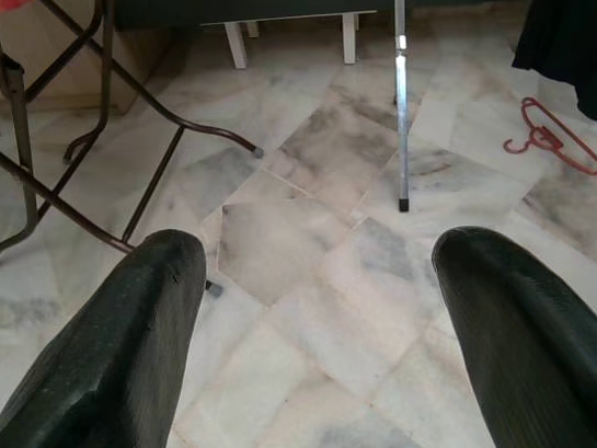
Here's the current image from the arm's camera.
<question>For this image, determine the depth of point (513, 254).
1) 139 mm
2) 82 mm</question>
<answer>2</answer>
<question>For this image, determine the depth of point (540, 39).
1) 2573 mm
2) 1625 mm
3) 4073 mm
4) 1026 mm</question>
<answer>4</answer>
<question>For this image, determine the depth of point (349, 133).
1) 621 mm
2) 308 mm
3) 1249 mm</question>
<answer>3</answer>
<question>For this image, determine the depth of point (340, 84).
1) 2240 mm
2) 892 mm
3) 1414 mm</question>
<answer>3</answer>
